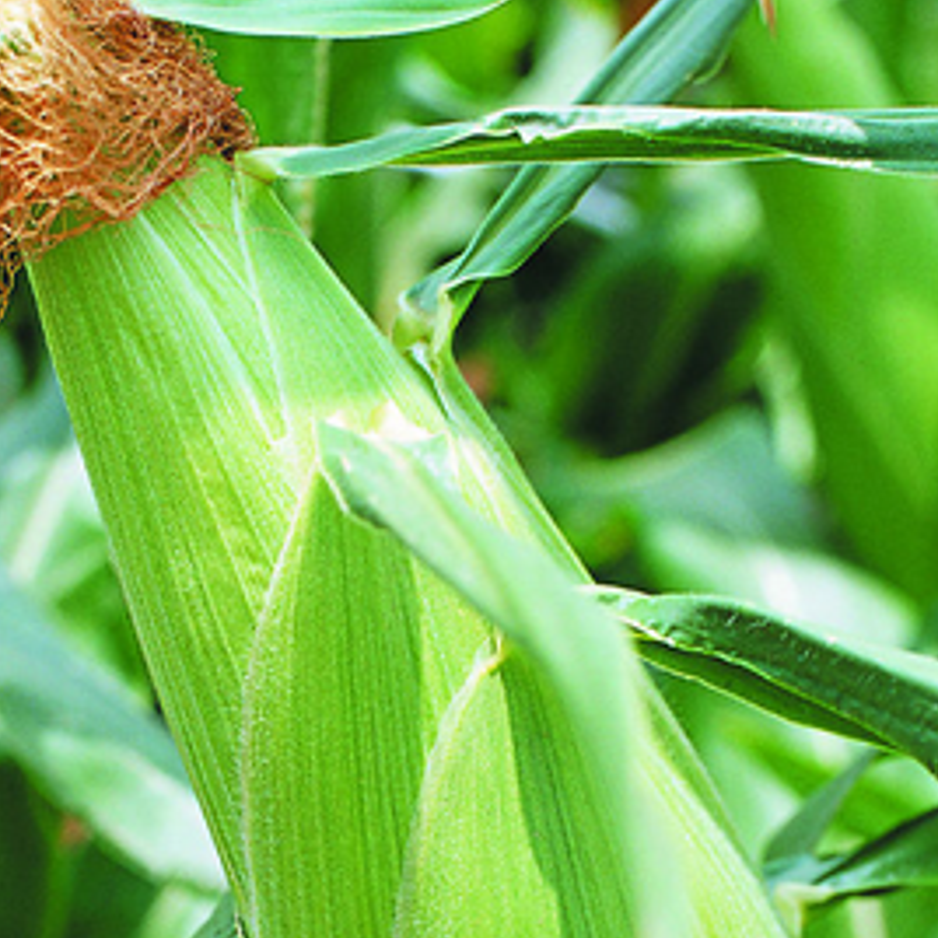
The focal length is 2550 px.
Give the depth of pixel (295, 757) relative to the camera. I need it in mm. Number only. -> 368
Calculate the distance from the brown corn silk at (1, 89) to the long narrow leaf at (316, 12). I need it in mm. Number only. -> 49
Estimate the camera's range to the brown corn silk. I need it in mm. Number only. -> 367
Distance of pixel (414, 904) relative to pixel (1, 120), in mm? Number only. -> 129
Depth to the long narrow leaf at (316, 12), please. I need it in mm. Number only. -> 350
